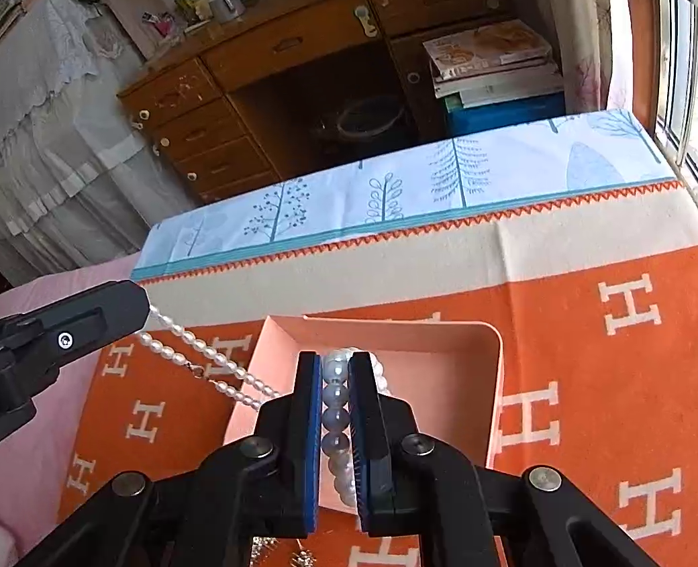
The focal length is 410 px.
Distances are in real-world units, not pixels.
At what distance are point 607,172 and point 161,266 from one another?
54.1 cm

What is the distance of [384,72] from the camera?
4.050 ft

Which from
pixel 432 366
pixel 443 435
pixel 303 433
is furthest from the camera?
pixel 432 366

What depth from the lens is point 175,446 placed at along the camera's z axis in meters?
0.34

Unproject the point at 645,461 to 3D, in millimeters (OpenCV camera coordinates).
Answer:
(192, 117, 197)

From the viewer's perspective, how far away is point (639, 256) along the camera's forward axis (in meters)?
0.27

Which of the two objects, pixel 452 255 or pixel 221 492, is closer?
pixel 221 492

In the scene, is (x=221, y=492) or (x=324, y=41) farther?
(x=324, y=41)

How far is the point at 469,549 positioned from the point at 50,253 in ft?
6.76

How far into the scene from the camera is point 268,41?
94.9cm

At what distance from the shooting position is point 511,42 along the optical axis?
2.298 feet

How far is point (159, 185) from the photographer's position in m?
1.38

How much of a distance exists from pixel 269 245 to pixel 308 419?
374mm

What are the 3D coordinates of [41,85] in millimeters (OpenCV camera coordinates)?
(-1095, -699, 1038)

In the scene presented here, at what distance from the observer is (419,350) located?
0.30 m

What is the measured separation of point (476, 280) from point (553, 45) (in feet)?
2.23

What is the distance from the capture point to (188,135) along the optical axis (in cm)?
121.7
